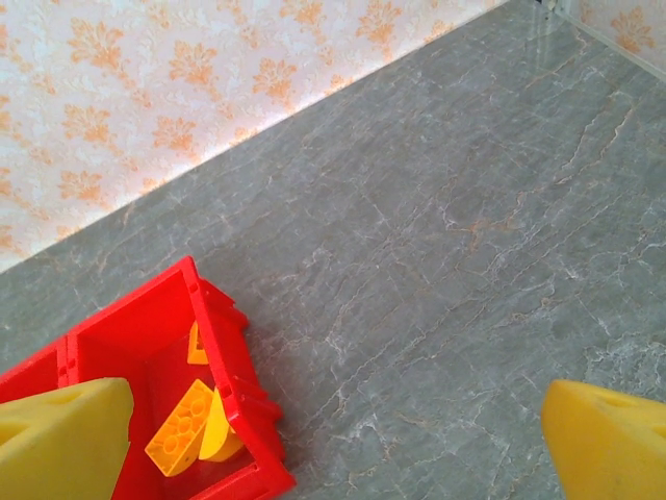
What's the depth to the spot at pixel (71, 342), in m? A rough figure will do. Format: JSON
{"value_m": 0.32}

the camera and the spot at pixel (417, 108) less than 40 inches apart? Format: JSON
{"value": true}

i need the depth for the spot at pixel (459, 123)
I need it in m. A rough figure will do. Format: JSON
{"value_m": 0.41}

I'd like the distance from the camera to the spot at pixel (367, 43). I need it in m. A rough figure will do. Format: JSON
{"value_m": 0.50}

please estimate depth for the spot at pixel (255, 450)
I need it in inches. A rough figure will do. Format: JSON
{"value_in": 10}

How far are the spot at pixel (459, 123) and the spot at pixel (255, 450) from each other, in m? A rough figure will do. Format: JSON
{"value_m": 0.34}

